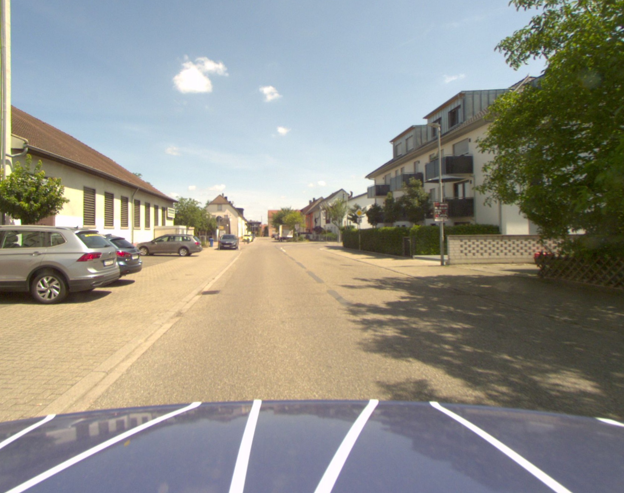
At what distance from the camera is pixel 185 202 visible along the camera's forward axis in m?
42.9

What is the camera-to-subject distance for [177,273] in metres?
13.9

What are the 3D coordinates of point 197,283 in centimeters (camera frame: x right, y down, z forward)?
(-377, 124, 1111)

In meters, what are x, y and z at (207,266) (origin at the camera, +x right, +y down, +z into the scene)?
(-5.12, 1.00, 16.57)

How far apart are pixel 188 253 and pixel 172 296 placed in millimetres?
14139

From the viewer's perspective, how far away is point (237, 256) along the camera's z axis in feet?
79.3

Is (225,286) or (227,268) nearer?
(225,286)

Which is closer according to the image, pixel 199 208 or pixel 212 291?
pixel 212 291

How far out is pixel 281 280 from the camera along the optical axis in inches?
493

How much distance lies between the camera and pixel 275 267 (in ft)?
57.1

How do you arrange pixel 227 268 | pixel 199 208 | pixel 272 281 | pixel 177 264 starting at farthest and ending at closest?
pixel 199 208 > pixel 177 264 > pixel 227 268 > pixel 272 281

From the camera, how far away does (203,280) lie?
11721 mm

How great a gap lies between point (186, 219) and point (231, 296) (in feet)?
117

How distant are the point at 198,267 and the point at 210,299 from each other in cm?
752

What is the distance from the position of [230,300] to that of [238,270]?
702 cm

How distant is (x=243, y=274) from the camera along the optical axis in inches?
538

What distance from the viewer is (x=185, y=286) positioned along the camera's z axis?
10.4 metres

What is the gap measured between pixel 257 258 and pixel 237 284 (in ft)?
33.1

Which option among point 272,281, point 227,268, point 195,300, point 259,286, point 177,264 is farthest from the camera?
point 177,264

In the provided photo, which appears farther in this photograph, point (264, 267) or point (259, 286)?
point (264, 267)

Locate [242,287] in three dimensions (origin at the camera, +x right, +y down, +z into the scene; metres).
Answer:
(-2.10, 1.27, 10.40)

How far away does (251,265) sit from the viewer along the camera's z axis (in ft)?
56.2

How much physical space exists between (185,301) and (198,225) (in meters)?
35.9
